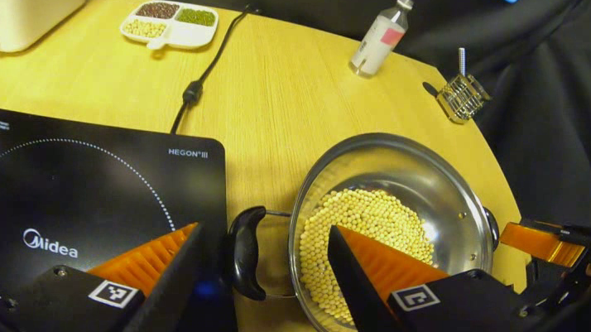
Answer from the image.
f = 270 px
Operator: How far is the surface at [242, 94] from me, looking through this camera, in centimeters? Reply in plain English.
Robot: That's 33.0 cm.
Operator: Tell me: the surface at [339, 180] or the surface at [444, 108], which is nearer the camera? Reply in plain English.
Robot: The surface at [339, 180] is nearer the lens.
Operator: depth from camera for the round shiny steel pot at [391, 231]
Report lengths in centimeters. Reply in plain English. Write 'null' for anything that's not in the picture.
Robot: That's 26.8 cm.
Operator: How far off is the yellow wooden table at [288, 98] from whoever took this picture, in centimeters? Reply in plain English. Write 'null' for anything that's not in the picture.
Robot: Estimated at 36.0 cm.
